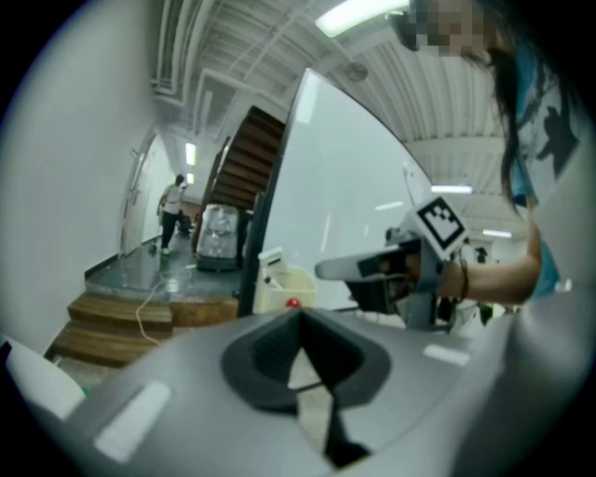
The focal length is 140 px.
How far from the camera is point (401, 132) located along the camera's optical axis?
1529mm

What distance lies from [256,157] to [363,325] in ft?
9.169

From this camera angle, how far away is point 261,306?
262mm

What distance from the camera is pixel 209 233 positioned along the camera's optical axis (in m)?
2.007

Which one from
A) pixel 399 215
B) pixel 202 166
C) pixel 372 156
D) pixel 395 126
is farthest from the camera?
pixel 202 166

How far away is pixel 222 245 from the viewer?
212.2cm

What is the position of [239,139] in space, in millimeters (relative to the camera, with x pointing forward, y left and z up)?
(1936, 972, 1617)

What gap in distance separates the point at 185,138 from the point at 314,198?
11.083 feet

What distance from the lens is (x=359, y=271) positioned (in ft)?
0.493

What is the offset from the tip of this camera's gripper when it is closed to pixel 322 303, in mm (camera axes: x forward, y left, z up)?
(326, -70, -165)

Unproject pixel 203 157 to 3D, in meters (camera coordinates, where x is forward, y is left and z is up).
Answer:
(2.792, 2.346, 1.958)

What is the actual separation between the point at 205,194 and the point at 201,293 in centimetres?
209.0

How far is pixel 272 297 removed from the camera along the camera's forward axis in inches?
10.15

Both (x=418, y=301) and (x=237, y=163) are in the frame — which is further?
(x=237, y=163)

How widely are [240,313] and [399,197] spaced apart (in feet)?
2.641

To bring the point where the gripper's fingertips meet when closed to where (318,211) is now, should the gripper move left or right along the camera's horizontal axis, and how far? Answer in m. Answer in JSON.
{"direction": "right", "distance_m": 0.048}

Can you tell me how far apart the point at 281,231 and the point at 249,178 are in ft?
8.405

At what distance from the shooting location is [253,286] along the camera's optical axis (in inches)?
13.24

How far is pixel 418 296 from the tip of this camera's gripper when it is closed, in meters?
0.122

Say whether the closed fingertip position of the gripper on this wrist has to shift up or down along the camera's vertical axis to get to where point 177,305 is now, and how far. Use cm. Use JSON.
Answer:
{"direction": "down", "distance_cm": 57.5}

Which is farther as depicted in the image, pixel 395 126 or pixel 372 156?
pixel 395 126

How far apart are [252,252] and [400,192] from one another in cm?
73.4

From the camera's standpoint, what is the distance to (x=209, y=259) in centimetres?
199.5

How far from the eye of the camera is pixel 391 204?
0.566 m

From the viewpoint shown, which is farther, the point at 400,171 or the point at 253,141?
the point at 253,141

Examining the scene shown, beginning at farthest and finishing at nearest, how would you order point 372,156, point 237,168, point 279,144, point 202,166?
point 202,166
point 237,168
point 372,156
point 279,144

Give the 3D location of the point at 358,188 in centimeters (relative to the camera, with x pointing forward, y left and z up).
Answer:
(47.3, -21.8, 17.8)
